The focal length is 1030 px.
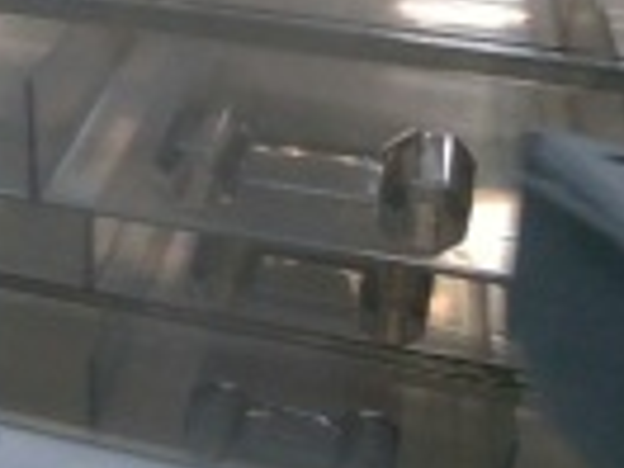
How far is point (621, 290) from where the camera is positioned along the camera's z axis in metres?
0.082

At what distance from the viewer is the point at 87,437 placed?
0.189 meters

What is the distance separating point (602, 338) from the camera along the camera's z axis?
0.084 meters

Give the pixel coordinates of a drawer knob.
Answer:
[427,186]

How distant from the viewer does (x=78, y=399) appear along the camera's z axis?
18.3 centimetres

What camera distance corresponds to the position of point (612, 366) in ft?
0.274
